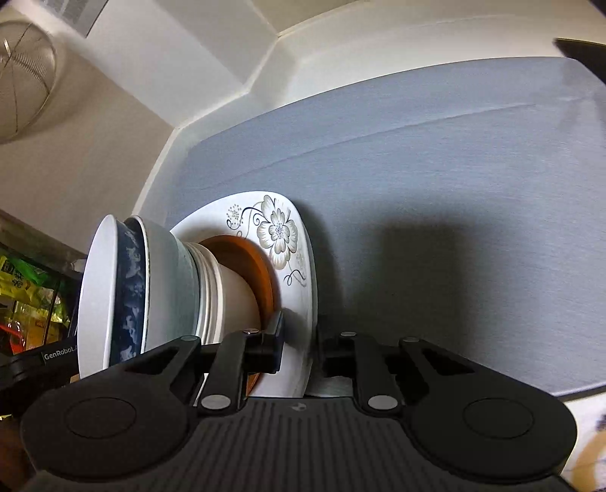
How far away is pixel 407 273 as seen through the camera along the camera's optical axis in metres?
0.163

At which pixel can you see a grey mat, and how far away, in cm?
[436,171], 17.6 cm

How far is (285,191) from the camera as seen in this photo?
24.6 cm

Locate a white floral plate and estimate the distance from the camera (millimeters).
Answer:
[279,231], 171 millimeters

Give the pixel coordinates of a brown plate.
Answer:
(250,257)

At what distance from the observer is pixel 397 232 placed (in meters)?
0.177

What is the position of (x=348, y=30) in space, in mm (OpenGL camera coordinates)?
(66, 319, -300)

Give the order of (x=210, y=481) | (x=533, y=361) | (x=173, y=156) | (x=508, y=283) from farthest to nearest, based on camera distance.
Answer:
(x=173, y=156)
(x=508, y=283)
(x=533, y=361)
(x=210, y=481)

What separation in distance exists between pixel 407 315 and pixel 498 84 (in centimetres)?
21.2

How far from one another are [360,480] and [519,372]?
0.414 ft

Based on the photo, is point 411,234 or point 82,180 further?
point 82,180

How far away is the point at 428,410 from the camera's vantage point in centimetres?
5.1

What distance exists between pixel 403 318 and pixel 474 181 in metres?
0.102

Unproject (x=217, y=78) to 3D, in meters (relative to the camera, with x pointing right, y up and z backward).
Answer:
(-0.103, 0.215, -0.283)

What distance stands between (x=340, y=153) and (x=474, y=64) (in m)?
0.169

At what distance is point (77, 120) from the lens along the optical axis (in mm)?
244

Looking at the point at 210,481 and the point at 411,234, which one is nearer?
the point at 210,481

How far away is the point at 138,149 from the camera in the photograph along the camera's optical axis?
1.076ft

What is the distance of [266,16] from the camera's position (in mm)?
306

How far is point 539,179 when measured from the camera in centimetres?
13.0

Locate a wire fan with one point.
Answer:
[23,76]
